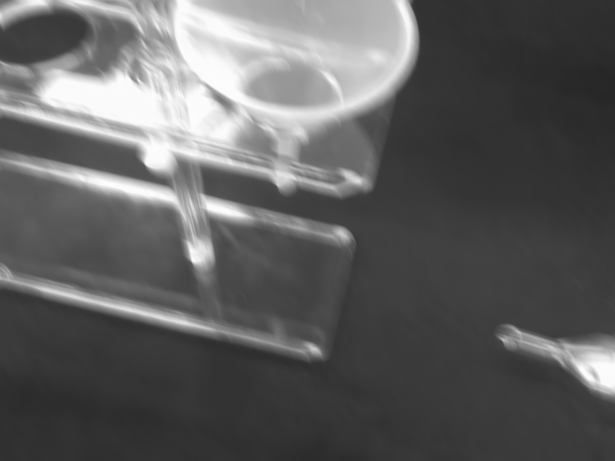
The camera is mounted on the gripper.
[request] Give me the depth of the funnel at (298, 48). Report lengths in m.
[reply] In camera coordinates, the funnel at (298, 48) has a depth of 0.251 meters.
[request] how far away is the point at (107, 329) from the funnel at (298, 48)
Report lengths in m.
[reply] The Euclidean distance from the funnel at (298, 48) to the point at (107, 329) measures 0.228 meters.
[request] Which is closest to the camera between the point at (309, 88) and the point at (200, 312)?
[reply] Comparing how far the point at (309, 88) and the point at (200, 312) are from the camera, the nearer is the point at (309, 88).
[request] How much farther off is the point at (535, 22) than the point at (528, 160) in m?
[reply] The distance from the camera to the point at (535, 22) exceeds that to the point at (528, 160) by 0.089 meters.
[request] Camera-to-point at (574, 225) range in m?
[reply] The point at (574, 225) sits 0.443 meters from the camera.
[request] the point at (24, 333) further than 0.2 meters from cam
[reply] Yes
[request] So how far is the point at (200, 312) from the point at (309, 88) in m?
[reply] The distance separating the point at (200, 312) and the point at (309, 88) is roughly 0.196 meters.
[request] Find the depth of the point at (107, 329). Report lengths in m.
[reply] From where the picture was taken, the point at (107, 329) is about 0.379 meters away.
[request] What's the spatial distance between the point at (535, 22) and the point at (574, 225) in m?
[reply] The distance separating the point at (535, 22) and the point at (574, 225) is roughly 0.228 meters.
